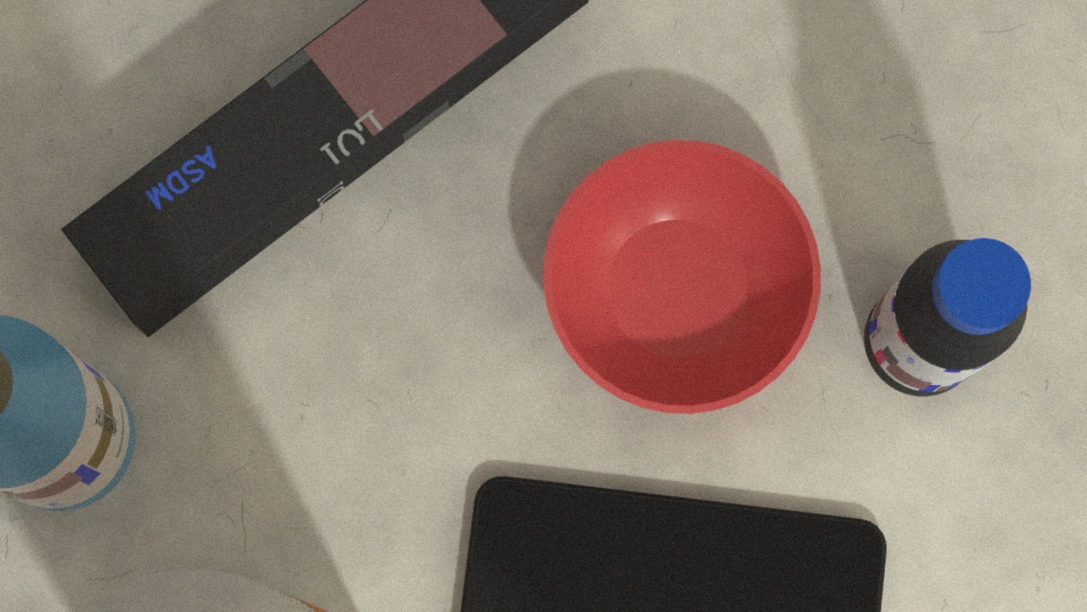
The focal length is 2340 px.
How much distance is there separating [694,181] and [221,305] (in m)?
0.184

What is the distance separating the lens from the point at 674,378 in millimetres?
869

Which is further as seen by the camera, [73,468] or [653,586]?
[653,586]

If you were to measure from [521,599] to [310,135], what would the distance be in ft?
0.612

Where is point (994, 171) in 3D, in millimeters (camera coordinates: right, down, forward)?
(172, -51, 894)

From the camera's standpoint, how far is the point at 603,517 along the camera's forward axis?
863 mm

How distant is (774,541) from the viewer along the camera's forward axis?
0.862 meters

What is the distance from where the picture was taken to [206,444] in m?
0.874

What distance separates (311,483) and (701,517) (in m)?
0.145

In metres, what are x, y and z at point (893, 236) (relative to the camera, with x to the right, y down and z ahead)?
(0.133, -0.026, 0.889)

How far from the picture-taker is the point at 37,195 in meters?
0.889

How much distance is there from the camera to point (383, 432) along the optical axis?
876 mm

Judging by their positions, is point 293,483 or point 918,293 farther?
point 293,483

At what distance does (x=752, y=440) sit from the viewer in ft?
2.875

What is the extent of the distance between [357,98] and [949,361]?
23.6 cm

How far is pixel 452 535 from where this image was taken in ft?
2.853

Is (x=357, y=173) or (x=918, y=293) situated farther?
(x=357, y=173)
